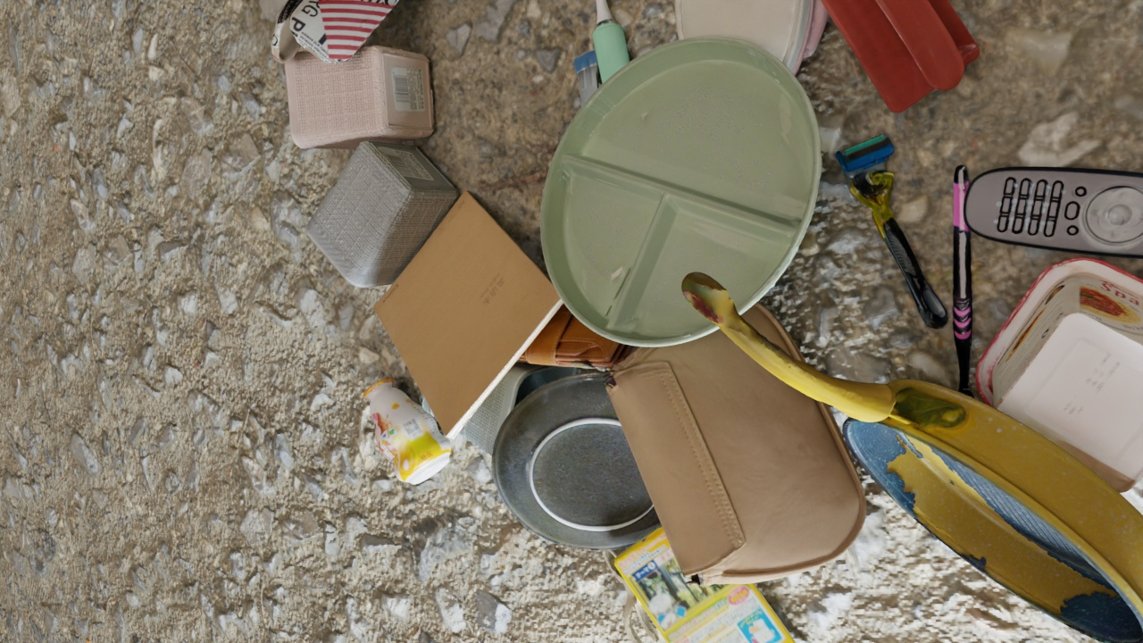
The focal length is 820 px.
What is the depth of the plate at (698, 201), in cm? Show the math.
Edge pixels: (680, 40), (680, 343)
Real size parallel to the image plane ≈ 21.9 cm
Apparent size = 343 - 40 = 303 px
Depth = focal length * real size / apparent size = 820 * 21.9 / 303 = 59.3 cm
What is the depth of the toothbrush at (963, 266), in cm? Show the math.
Edge pixels: (962, 165), (962, 392)
Real size parallel to the image plane ≈ 15.6 cm
Apparent size = 392 - 165 = 227 px
Depth = focal length * real size / apparent size = 820 * 15.6 / 227 = 56.4 cm
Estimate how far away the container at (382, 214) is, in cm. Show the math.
Edge pixels: (424, 153), (337, 270)
Real size parallel to the image plane ≈ 14.1 cm
Apparent size = sqrt((424 - 337)^2 + (270 - 153)^2) = 146 px
Depth = focal length * real size / apparent size = 820 * 14.1 / 146 = 79.2 cm
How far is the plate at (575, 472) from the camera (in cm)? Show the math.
Edge pixels: (550, 381), (614, 549)
Real size parallel to the image plane ≈ 15.2 cm
Apparent size = sqrt((614 - 550)^2 + (549 - 381)^2) = 180 px
Depth = focal length * real size / apparent size = 820 * 15.2 / 180 = 69.2 cm
